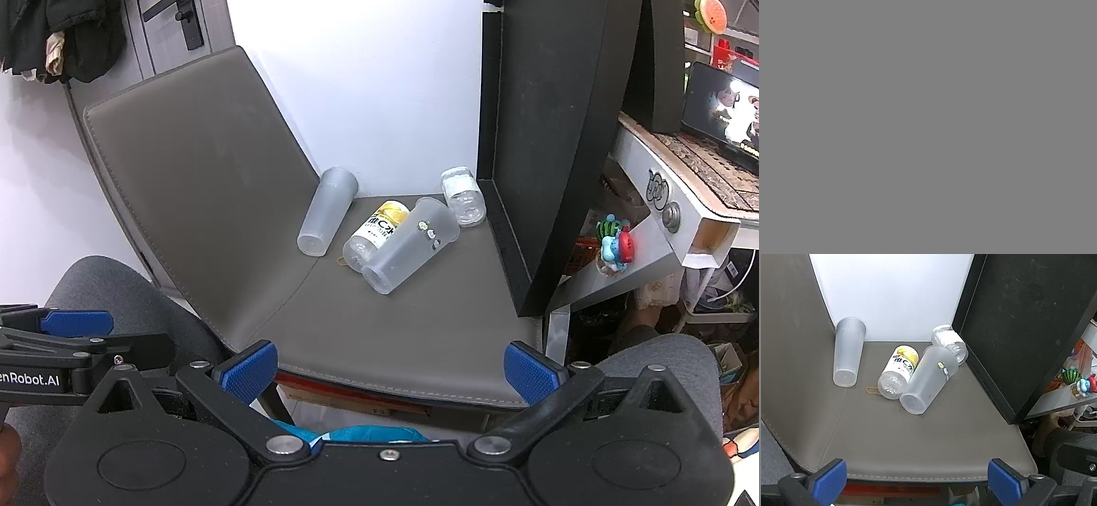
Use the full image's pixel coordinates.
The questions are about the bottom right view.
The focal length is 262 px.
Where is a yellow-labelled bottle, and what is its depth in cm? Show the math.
Position in the image: (897, 371)
Edge pixels: (886, 365), (909, 378)
Size in the image = sqrt((909 - 886)^2 + (378 - 365)^2) = 26 px
Actual size: about 5.7 cm
Depth = focal length * actual size / size in the image = 262 * 5.7 / 26 = 57.4 cm
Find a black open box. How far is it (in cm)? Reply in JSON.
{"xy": [1036, 306], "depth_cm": 46.8}
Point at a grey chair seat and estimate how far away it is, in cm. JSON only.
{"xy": [921, 439], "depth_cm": 47.9}
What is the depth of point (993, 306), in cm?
59.4
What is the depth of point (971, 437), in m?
0.493
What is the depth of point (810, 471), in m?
0.395
